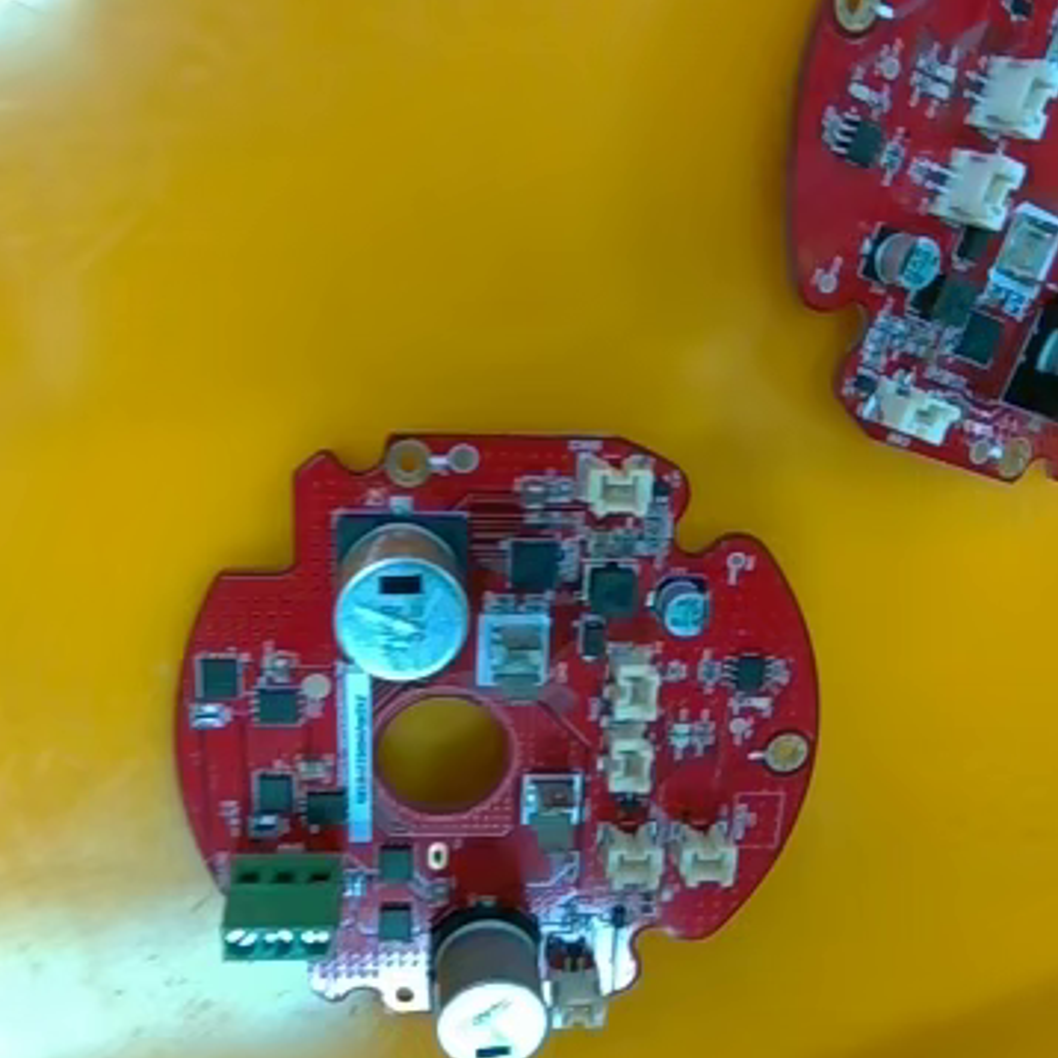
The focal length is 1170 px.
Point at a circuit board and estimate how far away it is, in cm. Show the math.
Location: (648, 728)
Edges: (204, 601), (774, 854)
Span in the image = sqrt((774 - 204)**2 + (854 - 601)**2) = 624 px
Actual span ~ 9.2 cm
Distance = focal length * actual span / span in the image = 1170 * 9.2 / 624 = 17.2 cm
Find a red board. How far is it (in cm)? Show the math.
Location: (713, 734)
Edges: (178, 724), (817, 724)
Span in the image = 817 - 178 = 639 px
Actual span ~ 9.1 cm
Distance = focal length * actual span / span in the image = 1170 * 9.1 / 639 = 16.7 cm
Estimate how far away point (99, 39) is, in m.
0.128
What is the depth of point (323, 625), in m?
0.157
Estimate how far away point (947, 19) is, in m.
0.136
